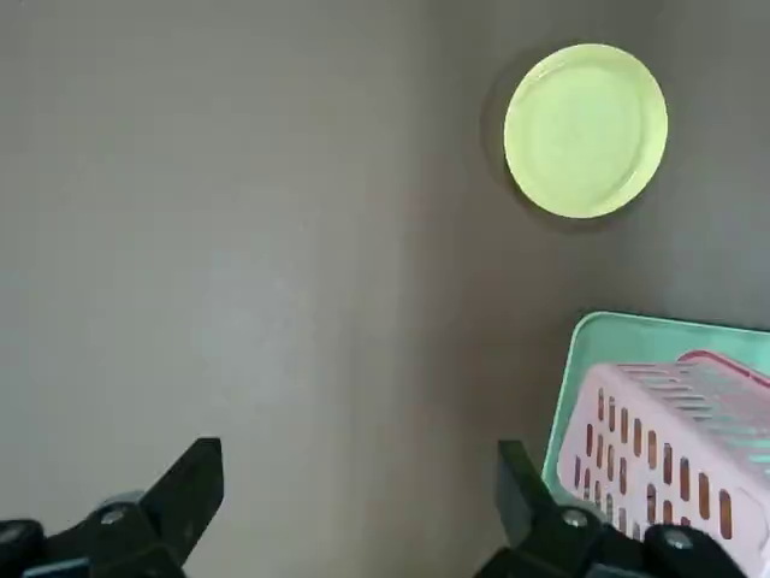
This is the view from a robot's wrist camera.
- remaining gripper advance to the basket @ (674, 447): 149 millimetres
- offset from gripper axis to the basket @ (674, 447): 198 millimetres to the right and 70 millimetres down
